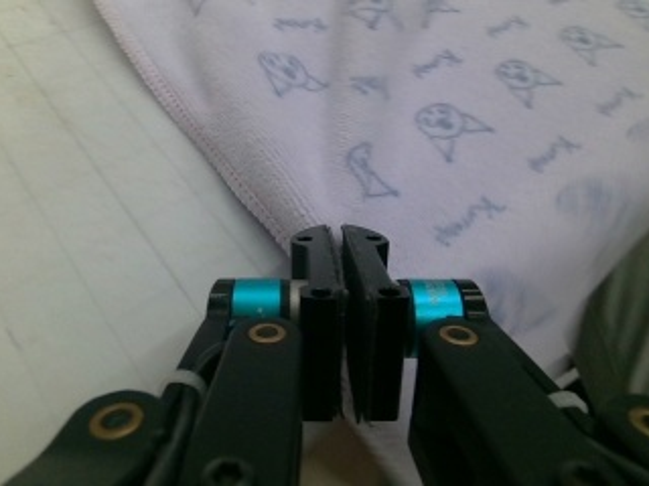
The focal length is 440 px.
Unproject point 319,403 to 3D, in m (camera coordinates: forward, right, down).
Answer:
(0.082, -0.001, 0.030)

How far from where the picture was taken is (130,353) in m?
0.105

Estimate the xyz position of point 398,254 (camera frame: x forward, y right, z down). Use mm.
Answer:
(116, 19, 3)

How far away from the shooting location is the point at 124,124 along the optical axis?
14.3 cm

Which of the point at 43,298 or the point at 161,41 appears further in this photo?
the point at 161,41

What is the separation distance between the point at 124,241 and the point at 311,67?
0.095m

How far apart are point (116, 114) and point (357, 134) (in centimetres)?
8.3

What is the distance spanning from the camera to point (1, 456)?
0.088m

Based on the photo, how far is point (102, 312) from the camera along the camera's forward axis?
109 mm

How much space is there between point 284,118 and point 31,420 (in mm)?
108

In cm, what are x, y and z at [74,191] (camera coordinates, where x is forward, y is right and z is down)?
(12.6, -7.5, -1.5)

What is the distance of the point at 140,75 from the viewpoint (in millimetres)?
155

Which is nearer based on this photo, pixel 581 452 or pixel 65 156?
pixel 581 452

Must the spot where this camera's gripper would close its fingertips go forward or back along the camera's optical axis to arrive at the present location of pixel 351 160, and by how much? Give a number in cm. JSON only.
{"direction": "forward", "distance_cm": 2.6}

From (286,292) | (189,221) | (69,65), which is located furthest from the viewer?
(69,65)

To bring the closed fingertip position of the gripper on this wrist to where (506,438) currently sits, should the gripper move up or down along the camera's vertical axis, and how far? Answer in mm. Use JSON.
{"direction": "down", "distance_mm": 17}

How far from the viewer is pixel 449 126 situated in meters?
0.165

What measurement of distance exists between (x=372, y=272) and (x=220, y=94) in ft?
0.299

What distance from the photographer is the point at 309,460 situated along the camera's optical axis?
9.0cm

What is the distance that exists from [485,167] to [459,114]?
30 millimetres

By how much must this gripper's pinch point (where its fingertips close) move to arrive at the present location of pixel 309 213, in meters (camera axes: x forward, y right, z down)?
(0.001, -0.006, -0.014)

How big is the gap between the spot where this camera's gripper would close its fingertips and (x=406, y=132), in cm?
6.8

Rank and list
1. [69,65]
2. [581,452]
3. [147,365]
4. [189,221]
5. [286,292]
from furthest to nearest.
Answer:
[69,65]
[189,221]
[147,365]
[286,292]
[581,452]

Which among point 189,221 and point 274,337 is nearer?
point 274,337

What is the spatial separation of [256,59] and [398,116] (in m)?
0.056

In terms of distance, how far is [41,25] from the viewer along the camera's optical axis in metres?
0.161

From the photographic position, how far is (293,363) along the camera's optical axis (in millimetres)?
64
